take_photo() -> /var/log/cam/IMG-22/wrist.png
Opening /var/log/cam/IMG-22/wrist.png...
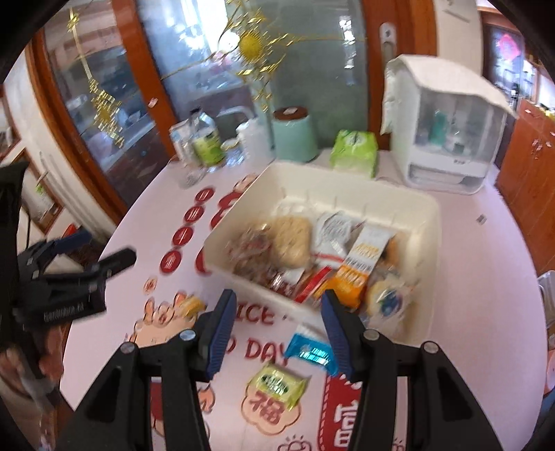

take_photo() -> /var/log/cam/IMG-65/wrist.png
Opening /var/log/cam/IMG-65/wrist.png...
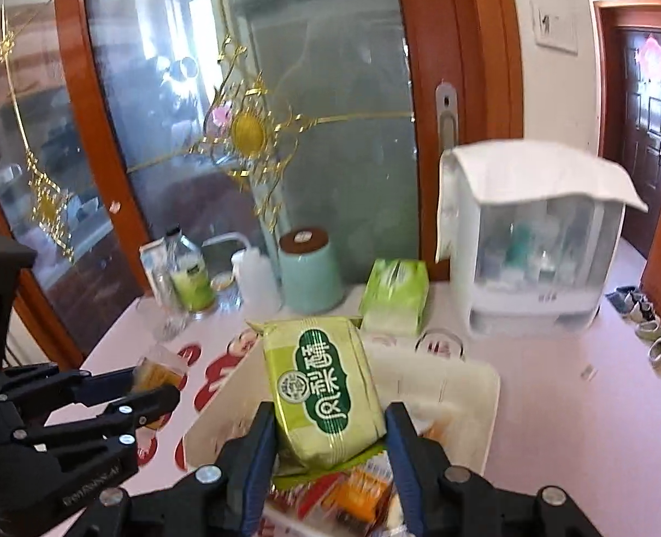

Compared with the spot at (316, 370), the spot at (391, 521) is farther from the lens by 13 cm.
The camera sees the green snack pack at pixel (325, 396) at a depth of 11 cm.
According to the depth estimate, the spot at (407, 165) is 58 cm from the camera.
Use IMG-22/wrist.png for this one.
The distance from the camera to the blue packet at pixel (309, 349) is 25 cm.
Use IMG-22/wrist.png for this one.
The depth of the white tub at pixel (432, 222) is 28 cm.
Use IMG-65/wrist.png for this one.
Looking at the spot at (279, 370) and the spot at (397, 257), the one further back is the spot at (397, 257).
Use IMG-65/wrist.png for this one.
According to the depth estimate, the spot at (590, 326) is 48 cm from the camera.
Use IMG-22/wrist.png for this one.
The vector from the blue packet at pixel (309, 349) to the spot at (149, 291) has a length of 33 cm.
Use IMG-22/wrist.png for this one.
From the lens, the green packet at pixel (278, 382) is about 23 cm away.
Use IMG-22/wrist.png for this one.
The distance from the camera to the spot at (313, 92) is 47 cm.
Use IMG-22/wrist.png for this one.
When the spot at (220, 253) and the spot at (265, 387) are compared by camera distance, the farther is the spot at (220, 253).
